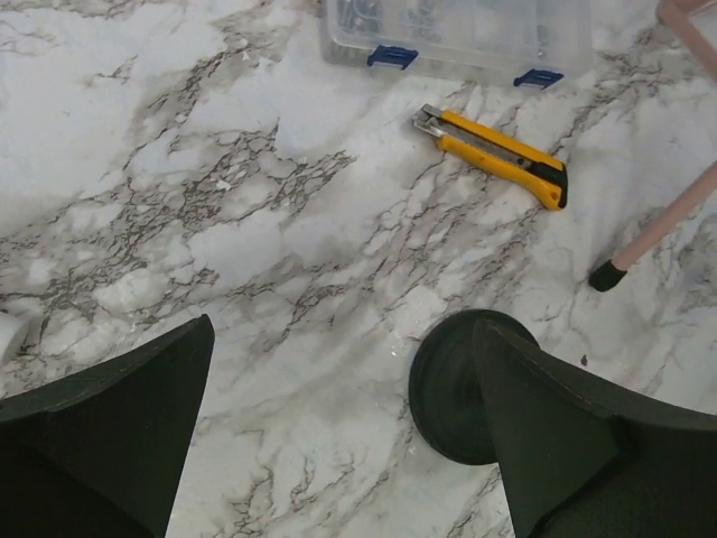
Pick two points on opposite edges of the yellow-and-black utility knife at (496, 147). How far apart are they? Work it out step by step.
Physical size ~ 3.1 cm
Edge pixels: (484, 171), (504, 134)
Size in pixels = sqrt((504 - 484)**2 + (171 - 134)**2) = 42 px
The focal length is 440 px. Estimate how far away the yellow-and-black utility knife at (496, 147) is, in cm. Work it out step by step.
Distance = focal length * physical size / size in pixels = 440 * 3.1 / 42 = 32.5 cm
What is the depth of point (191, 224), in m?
0.27
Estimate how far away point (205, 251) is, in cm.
27.3
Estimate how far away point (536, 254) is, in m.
0.36
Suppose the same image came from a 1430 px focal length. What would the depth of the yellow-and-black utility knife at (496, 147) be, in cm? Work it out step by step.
Distance = focal length * physical size / size in pixels = 1430 * 3.1 / 42 = 105.5 cm
